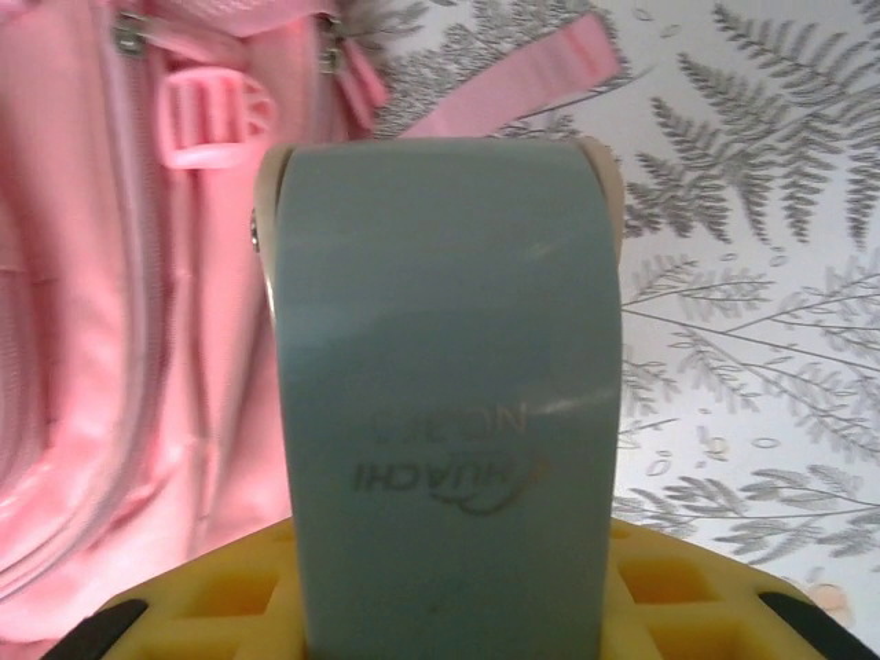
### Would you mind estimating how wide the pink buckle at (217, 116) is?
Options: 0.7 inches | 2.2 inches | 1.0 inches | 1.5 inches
1.5 inches

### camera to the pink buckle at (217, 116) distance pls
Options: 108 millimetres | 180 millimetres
180 millimetres

